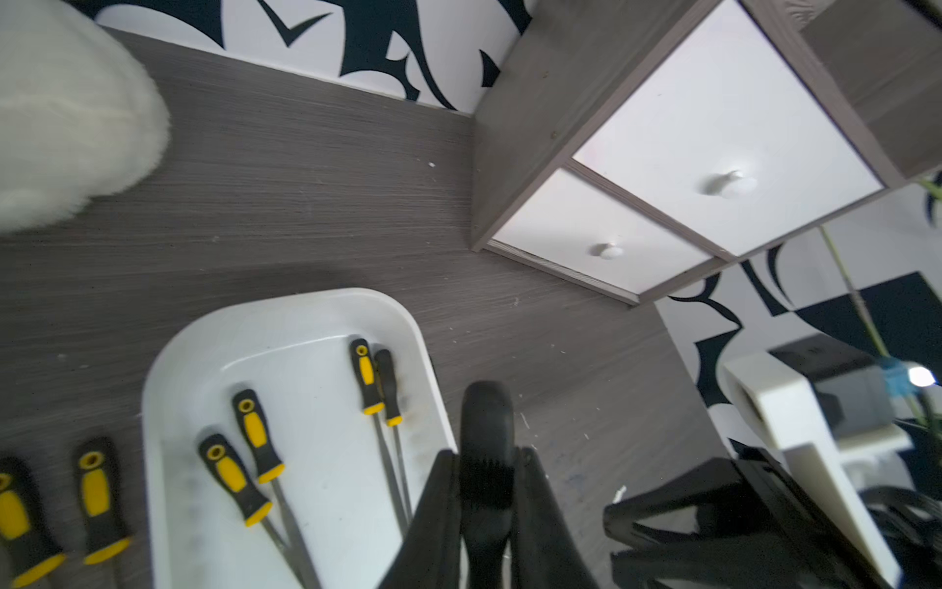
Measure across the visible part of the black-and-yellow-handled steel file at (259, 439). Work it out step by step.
Real span ≈ 6.1 cm
Endpoints: (242, 391), (273, 479)
Apparent span = √((273 − 242)² + (479 − 391)²) = 93 px
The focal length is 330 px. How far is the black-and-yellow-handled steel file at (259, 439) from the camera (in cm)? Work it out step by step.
Depth = focal length × real span / apparent span = 330 × 6.1 / 93 = 21.6 cm
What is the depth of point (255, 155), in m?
0.33
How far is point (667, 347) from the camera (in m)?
0.59
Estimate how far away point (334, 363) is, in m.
0.28
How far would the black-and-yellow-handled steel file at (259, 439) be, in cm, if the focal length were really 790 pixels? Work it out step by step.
Depth = focal length × real span / apparent span = 790 × 6.1 / 93 = 51.8 cm
